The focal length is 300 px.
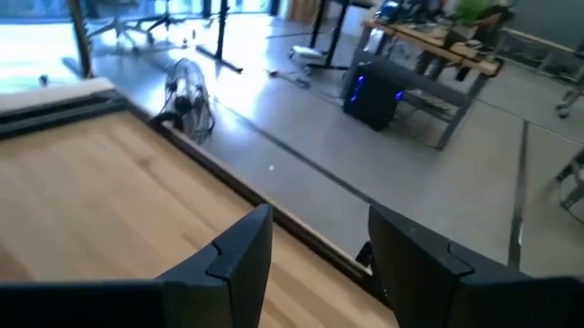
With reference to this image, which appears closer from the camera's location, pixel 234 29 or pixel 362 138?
pixel 362 138

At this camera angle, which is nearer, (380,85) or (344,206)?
(344,206)

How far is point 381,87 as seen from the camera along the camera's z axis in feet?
9.556

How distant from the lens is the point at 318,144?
2.590 m

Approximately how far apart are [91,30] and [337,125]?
257.5 centimetres

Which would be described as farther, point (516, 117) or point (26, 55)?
point (516, 117)

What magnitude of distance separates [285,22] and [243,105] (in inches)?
128.23

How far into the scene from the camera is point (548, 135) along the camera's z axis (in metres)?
4.434

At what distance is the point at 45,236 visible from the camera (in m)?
0.440

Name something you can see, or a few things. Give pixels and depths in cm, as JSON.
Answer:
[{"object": "fan", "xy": [186, 91], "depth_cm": 191.3}]

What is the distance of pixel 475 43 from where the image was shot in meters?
2.951

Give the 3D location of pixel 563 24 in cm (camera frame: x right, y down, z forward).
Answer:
(369.0, -194.8, 407.8)

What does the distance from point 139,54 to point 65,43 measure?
622mm

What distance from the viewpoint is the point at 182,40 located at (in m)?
3.549

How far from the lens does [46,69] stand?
233.9 cm

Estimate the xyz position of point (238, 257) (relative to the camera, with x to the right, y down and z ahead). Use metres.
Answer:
(-0.013, 0.021, 0.065)

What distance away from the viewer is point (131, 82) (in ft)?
8.325

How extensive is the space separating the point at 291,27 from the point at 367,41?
8.138 ft
